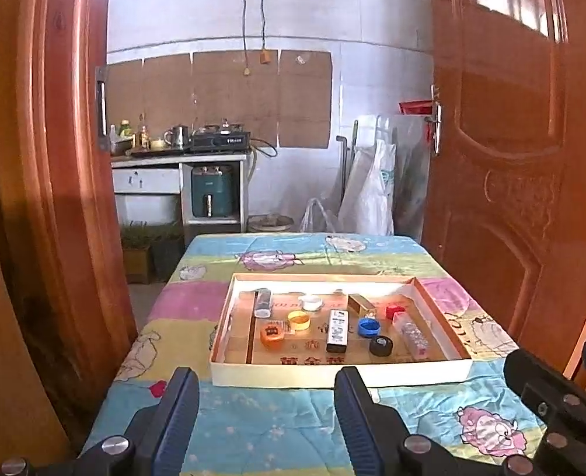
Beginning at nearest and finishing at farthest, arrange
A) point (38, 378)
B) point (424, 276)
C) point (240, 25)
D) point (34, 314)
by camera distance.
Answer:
point (38, 378) < point (34, 314) < point (424, 276) < point (240, 25)

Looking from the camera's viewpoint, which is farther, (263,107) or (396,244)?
(263,107)

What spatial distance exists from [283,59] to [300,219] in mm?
1085

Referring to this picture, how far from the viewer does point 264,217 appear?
7.615 feet

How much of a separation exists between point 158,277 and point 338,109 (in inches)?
61.48

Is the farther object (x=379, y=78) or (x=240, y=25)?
(x=379, y=78)

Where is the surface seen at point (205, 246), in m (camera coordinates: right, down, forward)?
(-0.195, 0.017, 0.783)

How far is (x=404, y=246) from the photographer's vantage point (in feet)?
2.71

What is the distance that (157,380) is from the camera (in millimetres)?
357

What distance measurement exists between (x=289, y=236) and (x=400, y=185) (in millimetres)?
1225

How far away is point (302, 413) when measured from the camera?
0.33 meters

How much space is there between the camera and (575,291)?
560mm

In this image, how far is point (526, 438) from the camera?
274 mm

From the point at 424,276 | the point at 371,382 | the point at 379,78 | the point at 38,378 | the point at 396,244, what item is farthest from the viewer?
the point at 379,78

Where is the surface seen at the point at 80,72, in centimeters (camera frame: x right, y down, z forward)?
(-20.7, -17.5, 28.7)

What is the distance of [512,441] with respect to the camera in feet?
0.89

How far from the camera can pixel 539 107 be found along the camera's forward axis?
0.64 meters

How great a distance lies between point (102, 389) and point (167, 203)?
6.200 ft

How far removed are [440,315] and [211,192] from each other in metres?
1.67

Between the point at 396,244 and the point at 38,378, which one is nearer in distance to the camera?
the point at 38,378

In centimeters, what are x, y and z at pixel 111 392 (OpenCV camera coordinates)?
(-19.7, 16.4, 32.5)

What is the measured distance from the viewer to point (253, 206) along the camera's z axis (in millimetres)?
2362

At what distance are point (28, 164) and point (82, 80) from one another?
10.7cm
